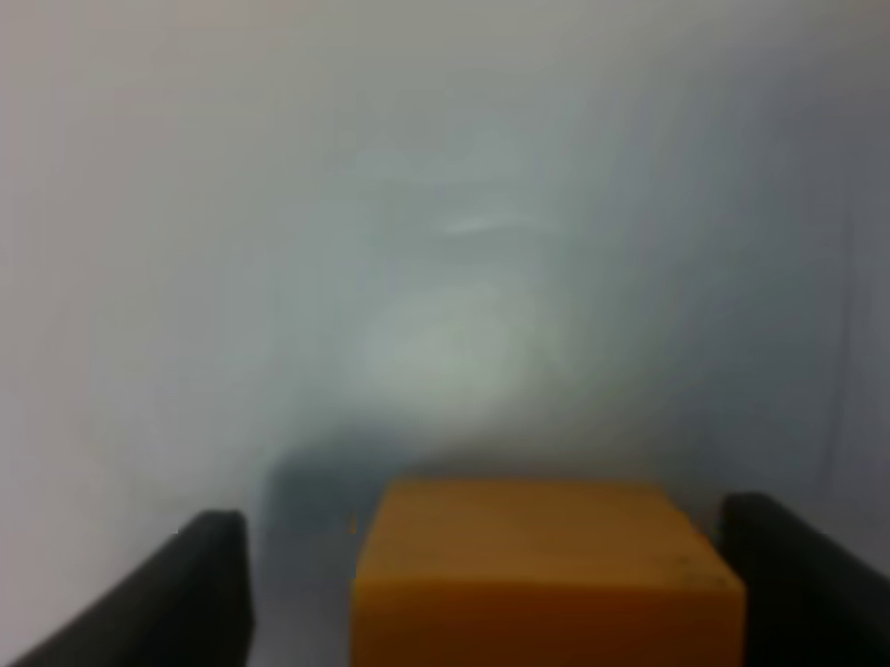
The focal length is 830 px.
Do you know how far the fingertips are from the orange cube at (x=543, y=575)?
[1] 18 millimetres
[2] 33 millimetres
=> 2
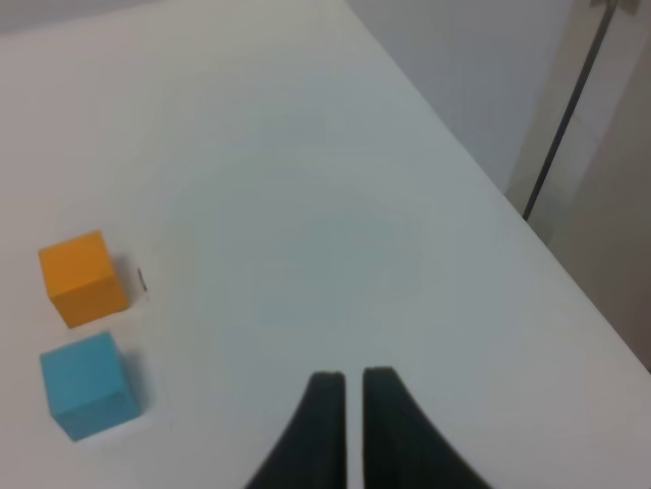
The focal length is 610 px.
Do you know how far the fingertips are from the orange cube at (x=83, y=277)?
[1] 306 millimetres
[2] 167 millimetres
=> 1
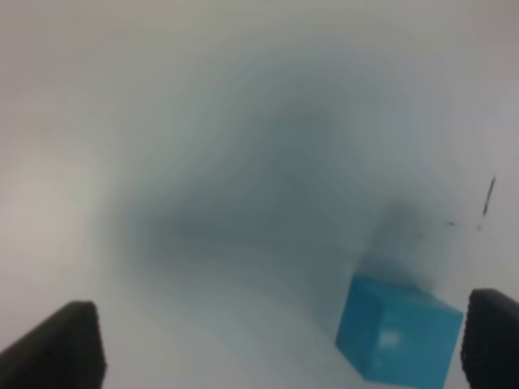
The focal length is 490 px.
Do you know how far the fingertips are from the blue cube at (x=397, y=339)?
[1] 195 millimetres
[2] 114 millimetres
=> 2
